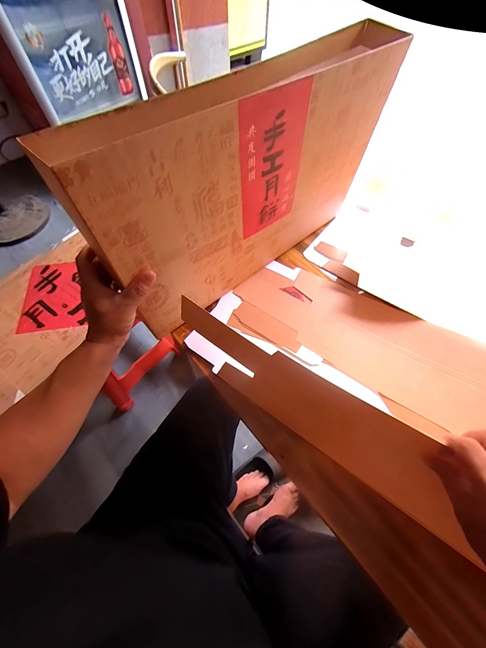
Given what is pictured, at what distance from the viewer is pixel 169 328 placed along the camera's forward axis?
0.48 m

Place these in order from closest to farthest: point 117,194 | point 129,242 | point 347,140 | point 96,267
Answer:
1. point 117,194
2. point 129,242
3. point 96,267
4. point 347,140

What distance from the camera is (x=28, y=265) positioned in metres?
0.87

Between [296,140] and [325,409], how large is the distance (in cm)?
37.5

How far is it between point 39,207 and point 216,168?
2618 millimetres

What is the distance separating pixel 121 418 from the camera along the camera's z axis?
43.98 inches

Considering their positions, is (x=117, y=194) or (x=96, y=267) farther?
(x=96, y=267)

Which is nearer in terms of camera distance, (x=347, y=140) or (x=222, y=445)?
(x=347, y=140)

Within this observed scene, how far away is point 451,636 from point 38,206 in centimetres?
299.2

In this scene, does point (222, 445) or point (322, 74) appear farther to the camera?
point (222, 445)

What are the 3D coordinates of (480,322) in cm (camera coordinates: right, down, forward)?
(41.6, -0.3, 48.9)

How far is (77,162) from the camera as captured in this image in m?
0.24

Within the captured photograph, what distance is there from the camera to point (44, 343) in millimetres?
732

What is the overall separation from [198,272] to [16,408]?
29.2cm

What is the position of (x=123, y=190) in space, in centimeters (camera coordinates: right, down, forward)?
(-12.1, -13.6, 28.3)

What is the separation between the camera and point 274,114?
1.084 ft

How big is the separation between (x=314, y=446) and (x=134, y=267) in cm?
34.4

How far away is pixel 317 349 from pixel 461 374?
213 mm

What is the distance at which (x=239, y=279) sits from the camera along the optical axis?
20.86 inches

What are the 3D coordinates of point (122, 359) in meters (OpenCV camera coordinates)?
(-0.536, 0.155, 1.239)

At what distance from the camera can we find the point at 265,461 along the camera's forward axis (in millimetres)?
982

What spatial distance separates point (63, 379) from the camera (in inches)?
13.77

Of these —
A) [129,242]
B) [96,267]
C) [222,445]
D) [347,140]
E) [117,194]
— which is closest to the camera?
[117,194]
